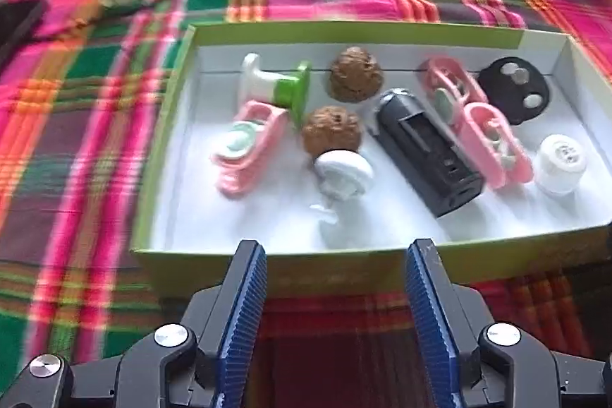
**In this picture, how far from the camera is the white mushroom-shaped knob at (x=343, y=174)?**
18.1 cm

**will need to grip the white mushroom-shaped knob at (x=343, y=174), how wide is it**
2.4 cm

